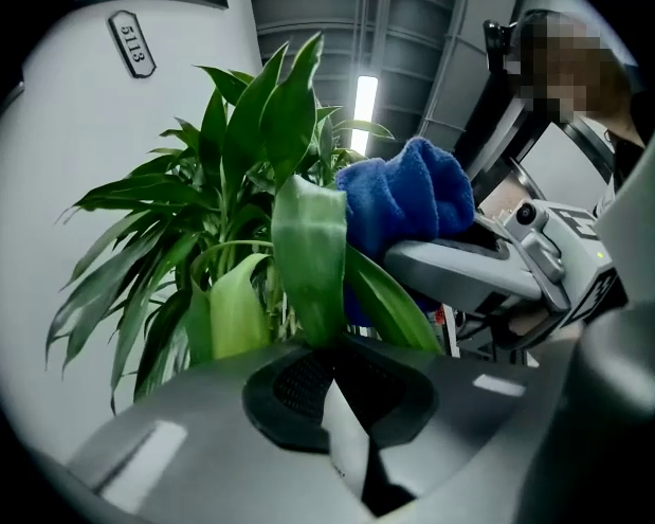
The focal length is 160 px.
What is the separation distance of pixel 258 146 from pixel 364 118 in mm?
1838

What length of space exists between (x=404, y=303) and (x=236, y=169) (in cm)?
26.5

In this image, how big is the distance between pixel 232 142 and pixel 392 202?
0.22 m

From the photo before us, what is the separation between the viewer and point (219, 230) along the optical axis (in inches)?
8.94

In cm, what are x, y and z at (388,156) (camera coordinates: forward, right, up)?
(199.3, 90.1, 155.9)

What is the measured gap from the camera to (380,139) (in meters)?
1.76

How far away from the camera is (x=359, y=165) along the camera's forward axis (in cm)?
7.5

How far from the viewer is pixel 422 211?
64 millimetres

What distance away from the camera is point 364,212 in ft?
0.24

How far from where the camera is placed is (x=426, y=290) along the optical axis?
0.242 feet

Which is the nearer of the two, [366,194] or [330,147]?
[366,194]

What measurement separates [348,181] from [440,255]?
6.0cm

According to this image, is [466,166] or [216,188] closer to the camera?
[216,188]

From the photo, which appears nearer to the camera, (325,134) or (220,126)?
(220,126)

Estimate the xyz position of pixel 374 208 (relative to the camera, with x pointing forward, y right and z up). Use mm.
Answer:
(70, 22, 25)

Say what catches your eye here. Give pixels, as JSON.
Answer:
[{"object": "broad green leaf", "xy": [308, 257]}]

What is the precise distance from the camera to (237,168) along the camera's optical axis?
19.7 cm

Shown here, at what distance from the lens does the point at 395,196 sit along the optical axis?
0.07 meters
